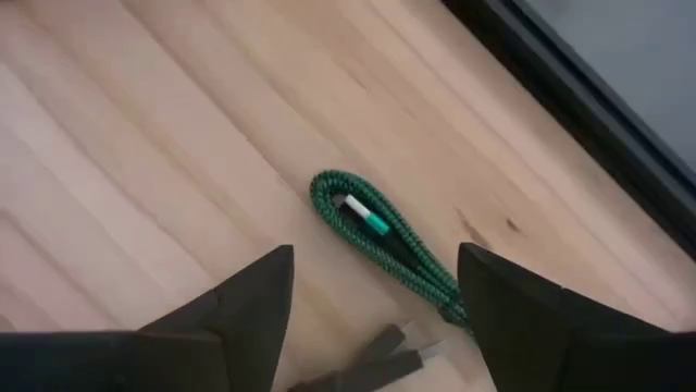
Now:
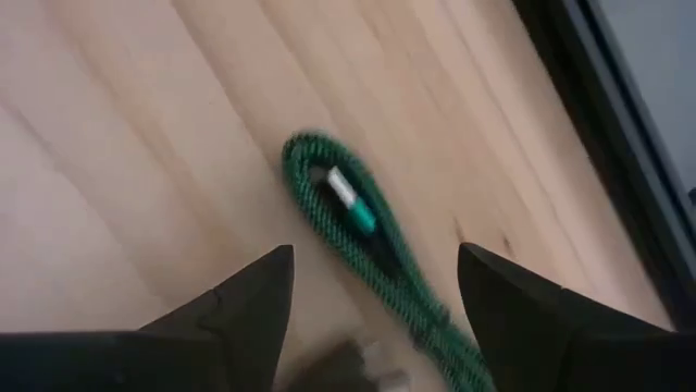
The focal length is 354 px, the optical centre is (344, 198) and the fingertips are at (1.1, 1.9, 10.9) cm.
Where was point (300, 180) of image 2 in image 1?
[326, 207]
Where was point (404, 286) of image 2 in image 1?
[420, 271]
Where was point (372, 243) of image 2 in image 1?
[389, 241]
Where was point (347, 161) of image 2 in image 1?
[361, 187]
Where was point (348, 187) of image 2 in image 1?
[363, 205]
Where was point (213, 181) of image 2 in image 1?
[265, 220]
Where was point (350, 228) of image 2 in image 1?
[369, 232]
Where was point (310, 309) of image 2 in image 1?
[351, 300]
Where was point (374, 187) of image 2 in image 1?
[384, 201]
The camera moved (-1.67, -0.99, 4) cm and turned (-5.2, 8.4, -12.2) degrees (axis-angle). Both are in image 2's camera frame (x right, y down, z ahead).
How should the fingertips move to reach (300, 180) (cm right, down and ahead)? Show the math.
Match in image 1: (326, 207)
Lens distortion: small
With the camera's turn undone = (326, 207) rotated by (5.2, -8.4, 12.2) degrees = (275, 165)
Disparity in x = 275 - 300 = -25 px
Pixels from centre = 275 - 344 = -69 px
Depth = (focal length * move right - pixels from centre * move ahead) / disparity = (354 * (-1.67) - (-69) * 4) / (-25) = (-591.18 - (-276)) / (-25) = -315.18 / (-25) = 12.6 cm
Right of the camera = (x - centre x) * depth / focal length = (300 - 344) * 12.6 / 354 = -1.6 cm
Down from the camera = (y - centre y) * depth / focal length = (180 - 198) * 12.6 / 354 = -0.6 cm
Offset = (right, down, depth) - fingertips = (-1.6, -0.6, 12.6) - (1.1, 1.9, 10.9) = (-2.7, -2.5, 1.7) cm
If I closed now, would that point be between the fingertips? no
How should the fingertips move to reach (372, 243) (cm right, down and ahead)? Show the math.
Match in image 1: (389, 241)
Lens distortion: small
With the camera's turn undone = (389, 241) rotated by (5.2, -8.4, 12.2) degrees = (331, 212)
Disparity in x = 331 - 372 = -41 px
Pixels from centre = 331 - 344 = -13 px
Depth = (focal length * move right - pixels from centre * move ahead) / disparity = (354 * (-1.67) - (-13) * 4) / (-41) = (-591.18 - (-52)) / (-41) = -539.18 / (-41) = 13.2 cm
Right of the camera = (x - centre x) * depth / focal length = (372 - 344) * 13.2 / 354 = 1.0 cm
Down from the camera = (y - centre y) * depth / focal length = (243 - 198) * 13.2 / 354 = 1.7 cm
Offset = (right, down, depth) - fingertips = (1.0, 1.7, 13.2) - (1.1, 1.9, 10.9) = (-0.1, -0.2, 2.3) cm
If I closed now, would that point be between the fingertips? no
